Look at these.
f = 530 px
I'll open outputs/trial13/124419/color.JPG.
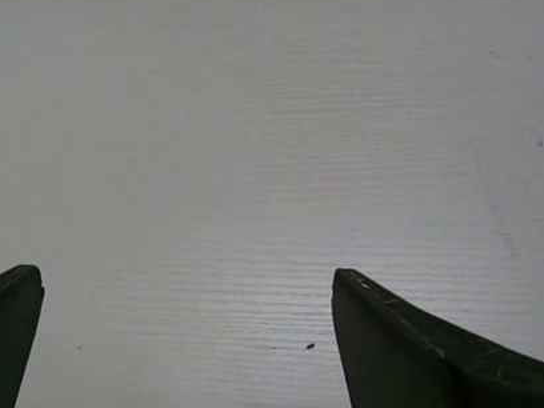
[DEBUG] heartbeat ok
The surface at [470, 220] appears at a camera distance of 0.259 m.
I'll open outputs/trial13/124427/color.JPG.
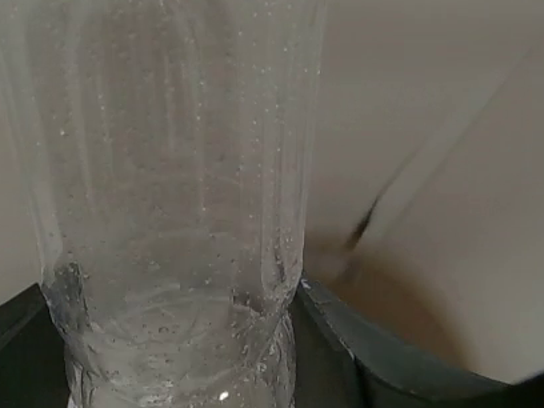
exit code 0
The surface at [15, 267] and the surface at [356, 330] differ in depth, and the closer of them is the surface at [356, 330].
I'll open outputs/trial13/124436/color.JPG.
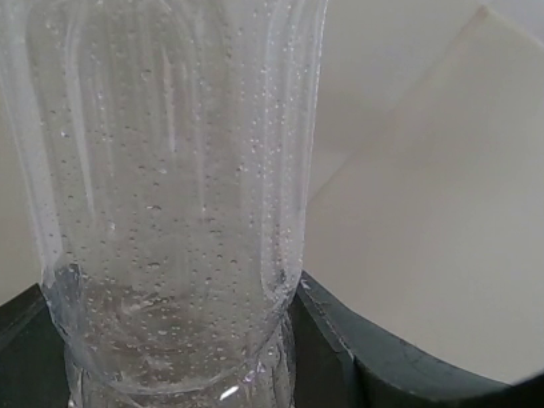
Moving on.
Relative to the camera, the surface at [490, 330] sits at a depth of 0.535 m.
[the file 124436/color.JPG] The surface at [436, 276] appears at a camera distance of 0.569 m.
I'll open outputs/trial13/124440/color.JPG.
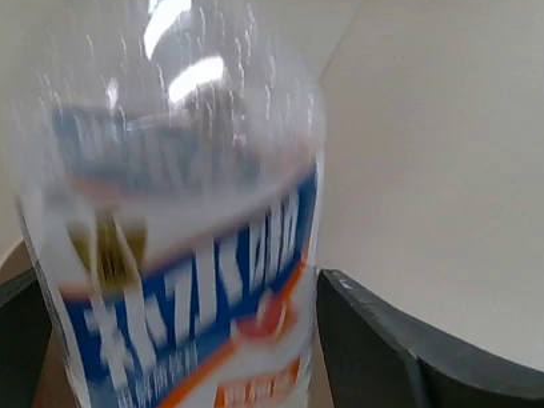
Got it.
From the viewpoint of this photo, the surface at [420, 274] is 0.583 m away.
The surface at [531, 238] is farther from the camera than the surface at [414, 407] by 0.426 m.
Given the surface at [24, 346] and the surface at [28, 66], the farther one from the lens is the surface at [28, 66].
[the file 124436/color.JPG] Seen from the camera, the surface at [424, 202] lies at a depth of 0.582 m.
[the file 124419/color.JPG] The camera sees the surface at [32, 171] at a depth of 0.276 m.
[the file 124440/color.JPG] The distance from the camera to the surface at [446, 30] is 0.515 m.
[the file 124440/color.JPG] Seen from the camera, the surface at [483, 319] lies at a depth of 0.551 m.
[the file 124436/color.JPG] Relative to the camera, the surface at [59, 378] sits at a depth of 0.120 m.
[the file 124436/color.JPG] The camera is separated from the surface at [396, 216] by 0.599 m.
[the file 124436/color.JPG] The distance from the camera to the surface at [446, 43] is 0.572 m.
